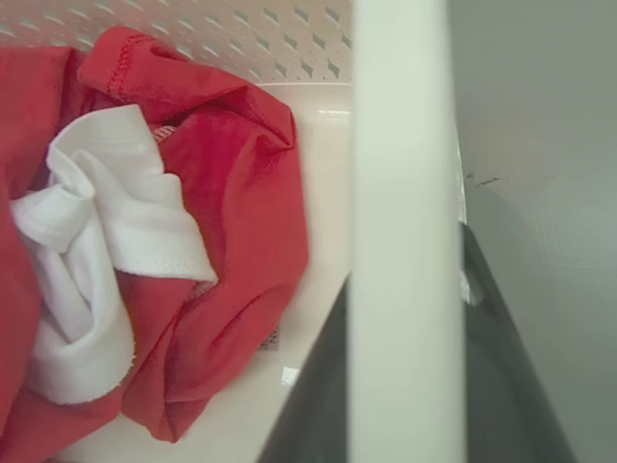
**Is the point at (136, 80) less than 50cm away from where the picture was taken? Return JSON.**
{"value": true}

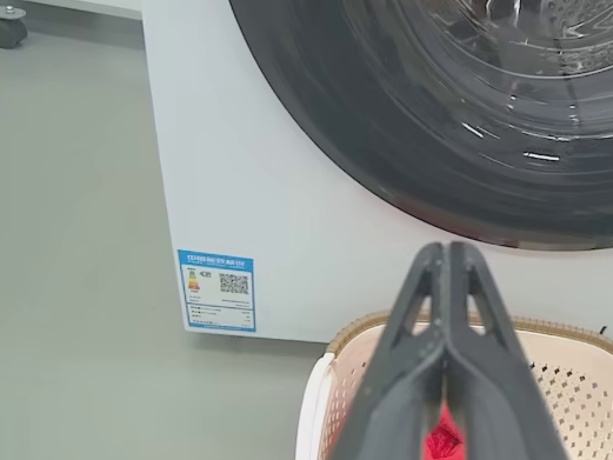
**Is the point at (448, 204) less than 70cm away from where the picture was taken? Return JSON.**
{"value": true}

